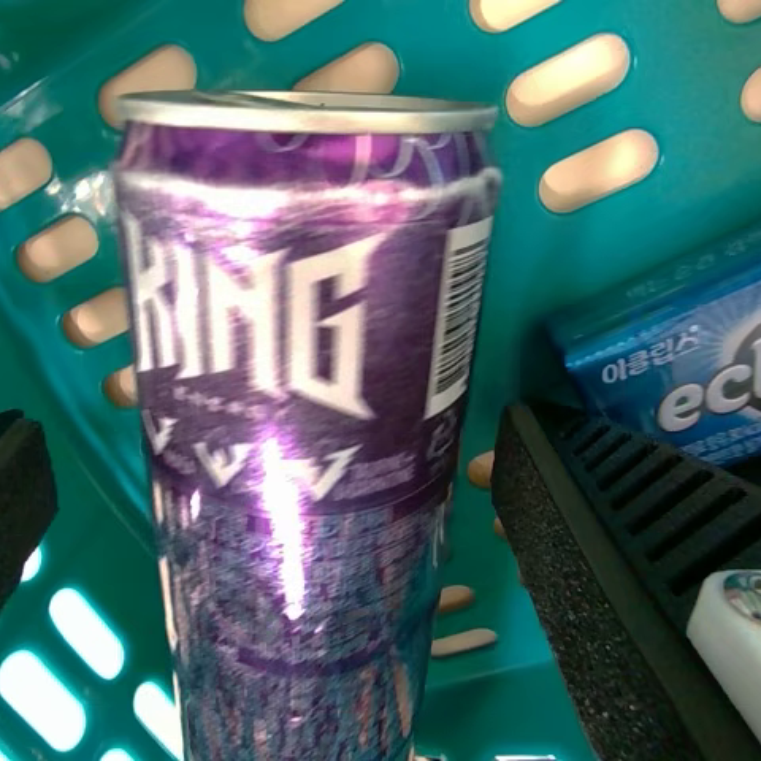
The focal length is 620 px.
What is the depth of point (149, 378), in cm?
8.9
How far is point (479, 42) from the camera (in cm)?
10.7
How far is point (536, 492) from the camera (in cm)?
9.8
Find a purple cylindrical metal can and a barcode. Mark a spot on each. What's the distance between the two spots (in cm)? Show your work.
Purple cylindrical metal can: pixel (305, 230), depth: about 7.2 cm
Barcode: pixel (463, 273), depth: about 8.3 cm
Gap in the image plane: about 2.1 cm
Depth gap = 8.3 - 7.2 = 1.1 cm
Total distance = sqrt(gap in the image plane^2 + depth gap^2) = sqrt(2.1^2 + 1.1^2) = 2.4 cm
